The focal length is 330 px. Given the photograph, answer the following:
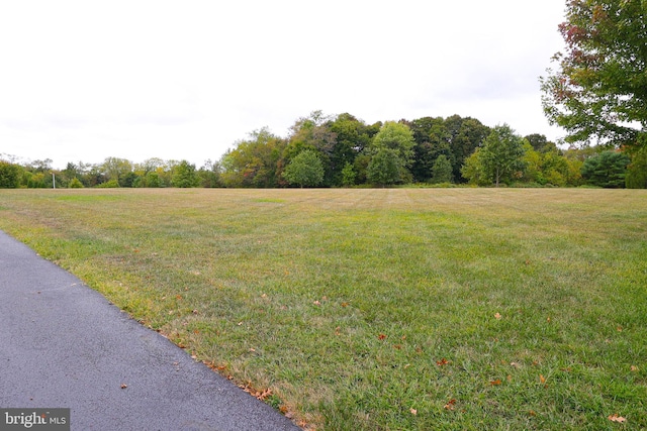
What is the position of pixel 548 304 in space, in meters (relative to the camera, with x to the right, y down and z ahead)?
(2.87, 1.13, 4.27)

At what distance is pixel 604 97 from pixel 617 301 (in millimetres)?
7425

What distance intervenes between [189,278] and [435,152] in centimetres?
5964

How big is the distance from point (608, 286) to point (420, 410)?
435 centimetres

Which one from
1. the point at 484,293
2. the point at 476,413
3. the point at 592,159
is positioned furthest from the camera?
the point at 592,159

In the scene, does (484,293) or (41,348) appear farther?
(484,293)

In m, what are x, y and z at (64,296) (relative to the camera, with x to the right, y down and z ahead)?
(-3.58, 1.12, 4.62)

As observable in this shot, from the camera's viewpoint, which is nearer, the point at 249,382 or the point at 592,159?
the point at 249,382

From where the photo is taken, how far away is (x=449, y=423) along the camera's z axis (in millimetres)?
2256

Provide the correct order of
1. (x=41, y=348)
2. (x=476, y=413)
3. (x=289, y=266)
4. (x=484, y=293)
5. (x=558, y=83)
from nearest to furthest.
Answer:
1. (x=476, y=413)
2. (x=41, y=348)
3. (x=484, y=293)
4. (x=289, y=266)
5. (x=558, y=83)

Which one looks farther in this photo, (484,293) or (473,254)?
(473,254)

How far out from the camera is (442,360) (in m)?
3.00

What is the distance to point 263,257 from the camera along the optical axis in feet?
22.1

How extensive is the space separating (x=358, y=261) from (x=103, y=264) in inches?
185

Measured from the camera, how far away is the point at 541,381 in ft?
8.83

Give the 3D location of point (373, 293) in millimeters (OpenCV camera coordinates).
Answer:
(704, 1095, 4711)

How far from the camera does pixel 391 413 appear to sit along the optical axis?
2.35 metres

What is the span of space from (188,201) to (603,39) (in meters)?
20.5

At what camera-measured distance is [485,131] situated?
61906mm

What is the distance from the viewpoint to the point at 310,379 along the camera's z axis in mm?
2744

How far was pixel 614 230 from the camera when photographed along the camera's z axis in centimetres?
962

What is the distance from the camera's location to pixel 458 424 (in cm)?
225

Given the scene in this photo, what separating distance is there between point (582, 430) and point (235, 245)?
684 centimetres
